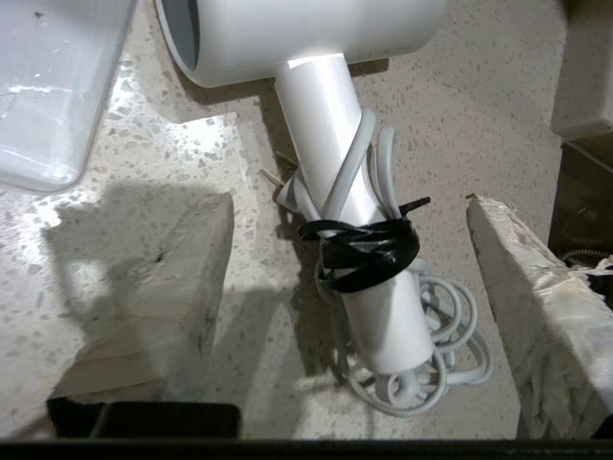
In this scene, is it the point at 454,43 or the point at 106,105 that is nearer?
the point at 106,105

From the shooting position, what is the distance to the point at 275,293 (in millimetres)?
206

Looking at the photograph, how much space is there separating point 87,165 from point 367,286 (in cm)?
12.2

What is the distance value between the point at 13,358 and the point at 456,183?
250 mm

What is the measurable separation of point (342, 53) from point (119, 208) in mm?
114

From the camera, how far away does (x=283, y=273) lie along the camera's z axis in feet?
0.681

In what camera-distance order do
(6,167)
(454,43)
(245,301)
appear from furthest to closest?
(454,43)
(245,301)
(6,167)

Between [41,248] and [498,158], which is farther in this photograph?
[498,158]

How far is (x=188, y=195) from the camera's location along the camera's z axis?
183 mm

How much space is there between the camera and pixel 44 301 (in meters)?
0.158

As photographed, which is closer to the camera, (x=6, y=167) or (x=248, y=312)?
(x=6, y=167)

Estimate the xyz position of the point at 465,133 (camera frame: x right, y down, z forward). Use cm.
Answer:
(10.6, -6.4, 26.9)

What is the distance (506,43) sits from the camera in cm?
29.1

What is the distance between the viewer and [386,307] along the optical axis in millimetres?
169

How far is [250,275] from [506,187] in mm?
205

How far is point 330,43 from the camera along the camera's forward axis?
16.5cm

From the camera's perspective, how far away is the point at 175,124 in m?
0.180

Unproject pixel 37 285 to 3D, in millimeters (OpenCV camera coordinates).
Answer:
(-102, 21, 157)

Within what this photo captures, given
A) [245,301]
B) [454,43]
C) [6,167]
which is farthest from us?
[454,43]

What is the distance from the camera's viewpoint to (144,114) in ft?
0.571

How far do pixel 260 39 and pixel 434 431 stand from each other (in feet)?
0.824

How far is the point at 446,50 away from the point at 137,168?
20.3 centimetres

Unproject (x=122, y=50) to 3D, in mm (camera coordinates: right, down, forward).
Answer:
(-76, -74, 170)
